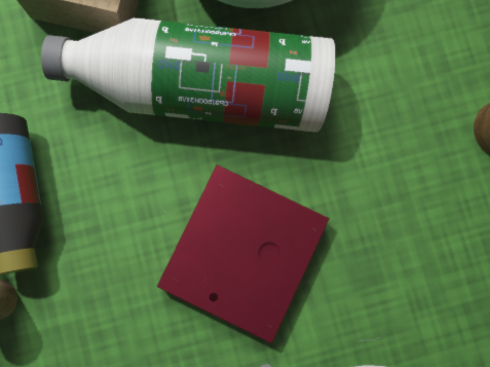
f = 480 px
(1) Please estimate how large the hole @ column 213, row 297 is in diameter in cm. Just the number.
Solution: 0.6
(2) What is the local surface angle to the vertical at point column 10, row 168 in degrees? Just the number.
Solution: 49
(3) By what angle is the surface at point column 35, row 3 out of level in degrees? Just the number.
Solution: 90
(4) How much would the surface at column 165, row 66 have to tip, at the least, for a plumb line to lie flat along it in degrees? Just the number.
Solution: 73
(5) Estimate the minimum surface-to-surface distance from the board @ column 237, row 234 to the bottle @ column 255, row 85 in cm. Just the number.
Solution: 3.0
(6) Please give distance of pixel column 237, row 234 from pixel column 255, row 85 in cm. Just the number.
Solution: 10.2
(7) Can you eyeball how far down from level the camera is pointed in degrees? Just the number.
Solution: 81
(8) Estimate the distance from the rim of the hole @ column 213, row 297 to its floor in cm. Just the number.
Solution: 1.0
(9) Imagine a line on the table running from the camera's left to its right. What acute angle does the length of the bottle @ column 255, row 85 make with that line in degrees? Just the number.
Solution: 6
